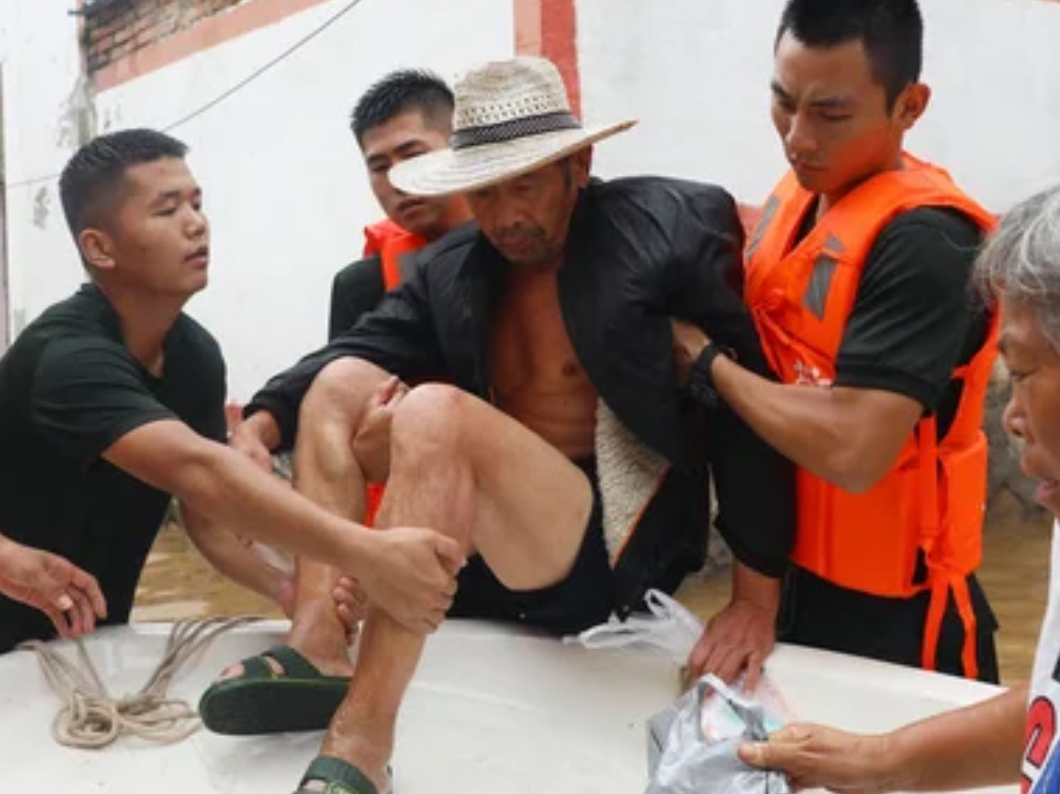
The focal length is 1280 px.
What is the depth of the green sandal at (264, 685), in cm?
223.8
